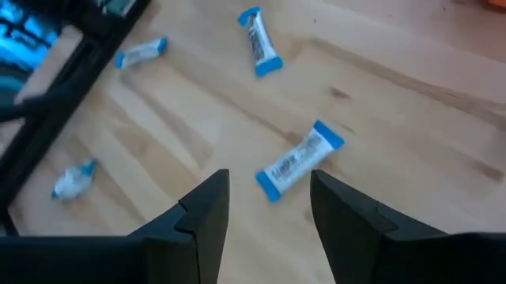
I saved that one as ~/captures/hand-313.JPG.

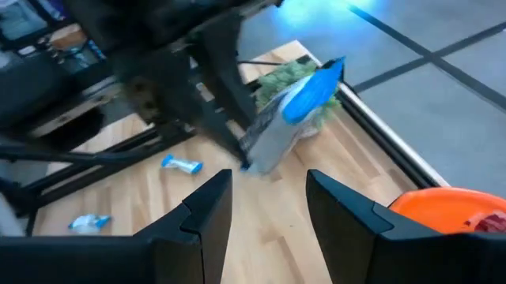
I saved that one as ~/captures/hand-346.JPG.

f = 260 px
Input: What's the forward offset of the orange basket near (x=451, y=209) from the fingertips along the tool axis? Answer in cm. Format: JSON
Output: {"answer_cm": 14.6}
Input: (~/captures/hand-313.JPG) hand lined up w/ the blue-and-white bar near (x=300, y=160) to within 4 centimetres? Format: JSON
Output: {"answer": false}
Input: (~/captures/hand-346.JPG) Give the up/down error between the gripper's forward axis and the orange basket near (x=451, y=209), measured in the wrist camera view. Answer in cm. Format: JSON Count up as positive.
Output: {"up_cm": -11.7}
